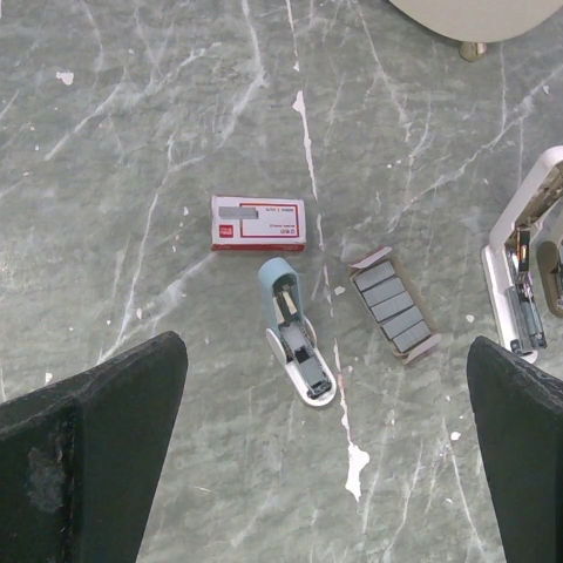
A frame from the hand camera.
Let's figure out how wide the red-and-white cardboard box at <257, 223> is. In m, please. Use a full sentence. The true width of the red-and-white cardboard box at <257, 223> is 0.040m.
